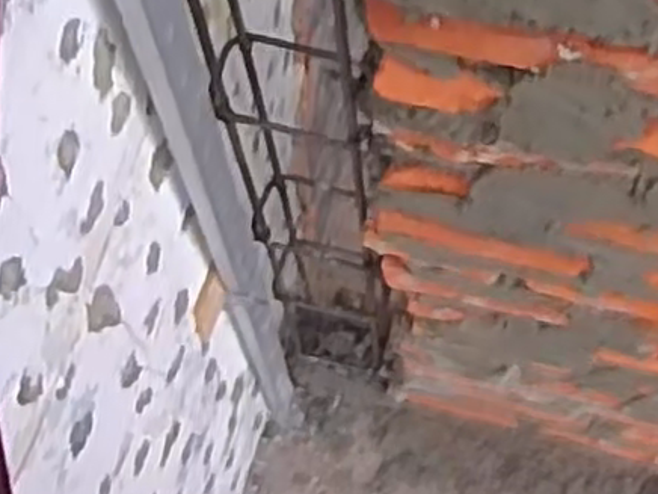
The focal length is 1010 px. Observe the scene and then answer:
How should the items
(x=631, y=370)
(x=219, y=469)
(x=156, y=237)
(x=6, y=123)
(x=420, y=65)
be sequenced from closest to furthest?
(x=6, y=123)
(x=420, y=65)
(x=156, y=237)
(x=631, y=370)
(x=219, y=469)

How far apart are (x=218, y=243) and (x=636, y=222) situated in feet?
1.274

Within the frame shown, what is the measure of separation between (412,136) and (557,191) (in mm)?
114

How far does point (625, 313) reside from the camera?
907mm

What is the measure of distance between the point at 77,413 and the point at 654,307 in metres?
0.494

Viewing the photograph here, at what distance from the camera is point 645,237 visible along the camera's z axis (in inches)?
30.46

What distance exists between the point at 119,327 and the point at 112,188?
0.131m

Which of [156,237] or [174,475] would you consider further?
[174,475]

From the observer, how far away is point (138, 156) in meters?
0.751

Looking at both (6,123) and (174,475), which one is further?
(174,475)

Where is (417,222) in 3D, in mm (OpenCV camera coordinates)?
(77, -20, 878)

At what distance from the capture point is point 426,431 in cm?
146.8

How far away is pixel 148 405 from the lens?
0.911 m

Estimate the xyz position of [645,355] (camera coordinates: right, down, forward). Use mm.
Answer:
(314, 108, 981)

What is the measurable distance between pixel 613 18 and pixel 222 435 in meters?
0.824

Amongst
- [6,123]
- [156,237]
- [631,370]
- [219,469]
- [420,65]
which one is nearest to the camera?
[6,123]

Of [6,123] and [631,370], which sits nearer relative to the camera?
[6,123]

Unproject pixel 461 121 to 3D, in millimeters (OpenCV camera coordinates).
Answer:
(90, -84, 689)

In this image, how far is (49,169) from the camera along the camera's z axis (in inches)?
24.21

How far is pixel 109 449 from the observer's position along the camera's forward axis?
32.66 inches

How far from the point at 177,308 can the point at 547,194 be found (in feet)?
1.204

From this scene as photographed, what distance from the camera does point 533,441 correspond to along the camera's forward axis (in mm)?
1438

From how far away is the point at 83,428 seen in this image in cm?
76.5
